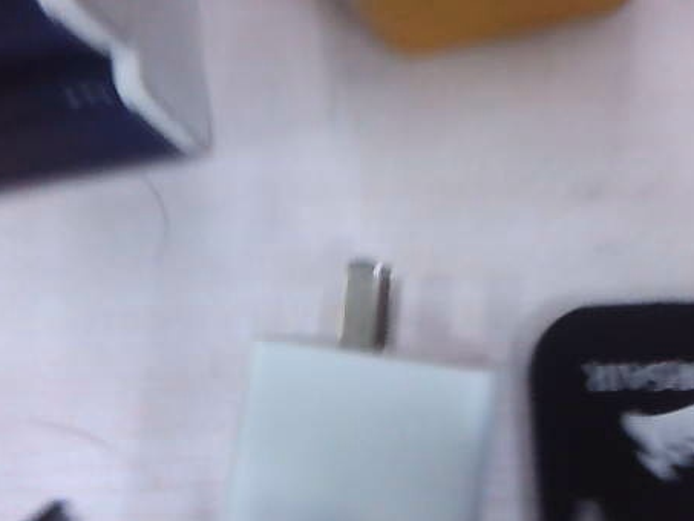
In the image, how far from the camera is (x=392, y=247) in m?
0.156

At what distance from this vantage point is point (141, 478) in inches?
6.56

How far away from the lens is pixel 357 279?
15.4 centimetres

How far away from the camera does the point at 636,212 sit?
143 millimetres

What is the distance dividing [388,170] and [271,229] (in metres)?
0.031

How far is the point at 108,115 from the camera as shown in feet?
0.485

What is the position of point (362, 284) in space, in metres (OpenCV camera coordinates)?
(0.003, 0.005, 0.154)

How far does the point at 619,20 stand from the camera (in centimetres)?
14.8

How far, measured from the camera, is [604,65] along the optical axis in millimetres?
148

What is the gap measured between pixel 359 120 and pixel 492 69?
0.033 metres

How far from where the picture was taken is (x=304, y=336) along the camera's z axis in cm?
16.0

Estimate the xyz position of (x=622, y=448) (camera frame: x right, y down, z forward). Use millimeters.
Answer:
(54, 37, 136)

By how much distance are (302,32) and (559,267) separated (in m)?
0.083

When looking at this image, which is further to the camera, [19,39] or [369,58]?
[369,58]

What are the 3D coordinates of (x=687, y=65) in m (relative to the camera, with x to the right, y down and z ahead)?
(0.072, -0.042, 0.143)

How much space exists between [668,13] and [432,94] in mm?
53

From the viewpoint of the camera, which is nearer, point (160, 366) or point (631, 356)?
point (631, 356)

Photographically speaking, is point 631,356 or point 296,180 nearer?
point 631,356

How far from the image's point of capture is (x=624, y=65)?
0.482 feet

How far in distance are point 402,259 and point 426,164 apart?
22 millimetres
